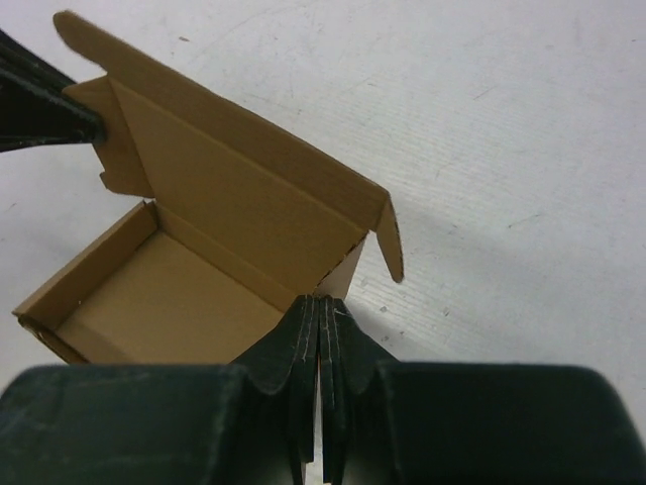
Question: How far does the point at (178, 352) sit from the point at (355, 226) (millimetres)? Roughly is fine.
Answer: 140 millimeters

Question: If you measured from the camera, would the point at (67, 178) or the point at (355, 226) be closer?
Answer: the point at (355, 226)

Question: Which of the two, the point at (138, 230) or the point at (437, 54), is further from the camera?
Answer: the point at (437, 54)

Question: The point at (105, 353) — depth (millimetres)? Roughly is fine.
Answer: 215 millimeters

